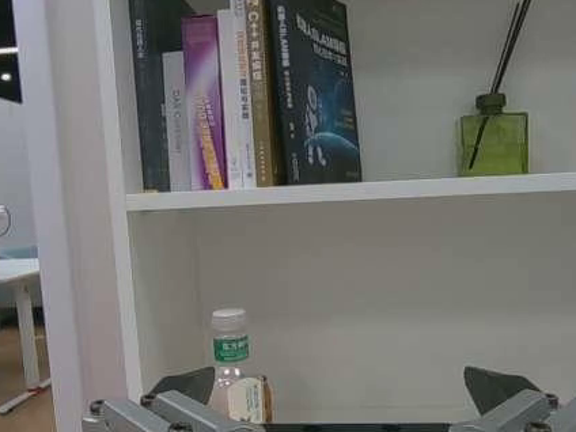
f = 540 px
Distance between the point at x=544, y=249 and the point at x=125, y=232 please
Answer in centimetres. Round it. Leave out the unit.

59

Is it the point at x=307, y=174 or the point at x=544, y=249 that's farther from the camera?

point at x=544, y=249

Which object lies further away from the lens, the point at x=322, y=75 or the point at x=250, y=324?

point at x=250, y=324

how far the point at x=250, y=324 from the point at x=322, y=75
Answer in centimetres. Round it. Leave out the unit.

39

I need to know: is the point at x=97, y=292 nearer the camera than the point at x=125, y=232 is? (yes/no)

No.

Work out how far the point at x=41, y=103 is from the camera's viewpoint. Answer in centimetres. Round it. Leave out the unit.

87

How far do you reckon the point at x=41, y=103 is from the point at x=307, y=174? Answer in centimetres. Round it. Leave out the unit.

49

